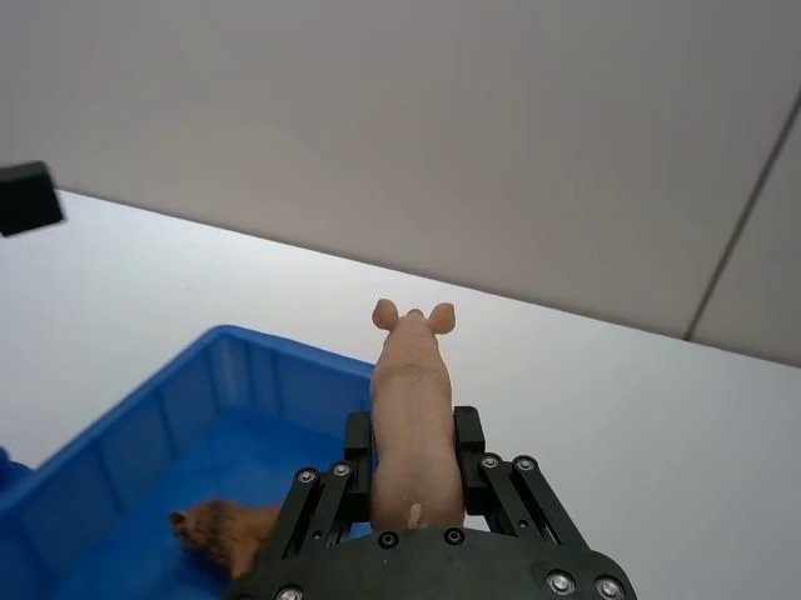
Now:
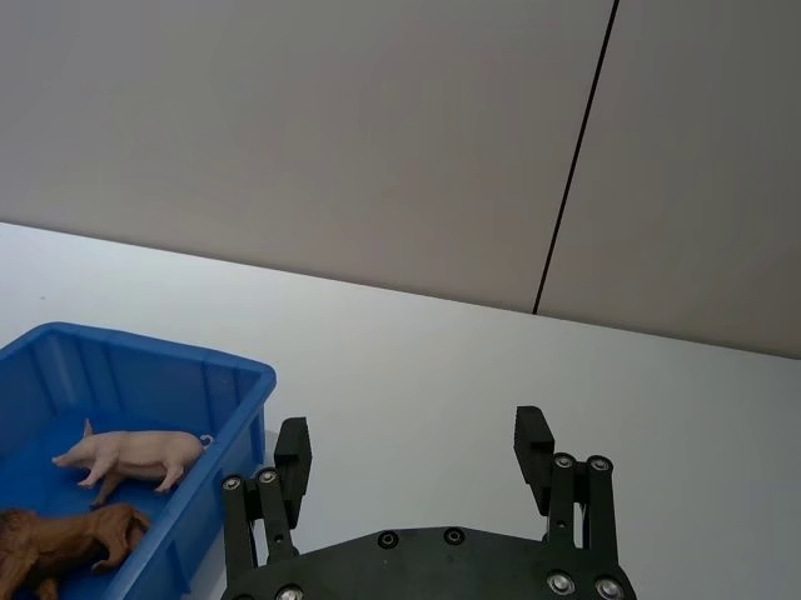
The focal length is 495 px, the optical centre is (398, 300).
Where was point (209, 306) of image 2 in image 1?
[347, 309]
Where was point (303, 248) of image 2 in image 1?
[437, 253]
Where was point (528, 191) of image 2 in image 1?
[700, 209]
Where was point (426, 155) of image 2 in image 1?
[585, 165]
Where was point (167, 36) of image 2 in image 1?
[323, 36]
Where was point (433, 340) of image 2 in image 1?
[579, 363]
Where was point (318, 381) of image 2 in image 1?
[464, 399]
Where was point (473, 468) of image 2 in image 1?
[640, 514]
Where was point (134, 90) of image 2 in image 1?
[285, 89]
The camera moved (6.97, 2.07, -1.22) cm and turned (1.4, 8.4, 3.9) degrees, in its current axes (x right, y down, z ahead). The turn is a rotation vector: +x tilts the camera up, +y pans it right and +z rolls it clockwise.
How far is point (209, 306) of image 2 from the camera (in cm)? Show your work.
Match in image 1: (347, 309)
Lens distortion: small
With the camera's turn undone = (347, 309) rotated by (-1.4, -8.4, -3.9) degrees = (273, 328)
Shift in x = 273 - 209 = 64 px
Pixels from centre = 273 - 398 = -125 px
Depth = (focal length * move right - pixels from centre * move ahead) / shift = (495 * 6.97 - (-125) * (-1.22)) / 64 = (3450.15 - 152.5) / 64 = 3297.65 / 64 = 51.5 cm
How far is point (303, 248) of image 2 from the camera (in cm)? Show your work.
Match in image 1: (437, 253)
Lens distortion: small
With the camera's turn undone = (437, 253) rotated by (-1.4, -8.4, -3.9) degrees = (361, 265)
Shift in x = 361 - 303 = 58 px
Pixels from centre = 361 - 398 = -37 px
Depth = (focal length * move right - pixels from centre * move ahead) / shift = (495 * 6.97 - (-37) * (-1.22)) / 58 = (3450.15 - 45.14) / 58 = 3405.01 / 58 = 58.7 cm
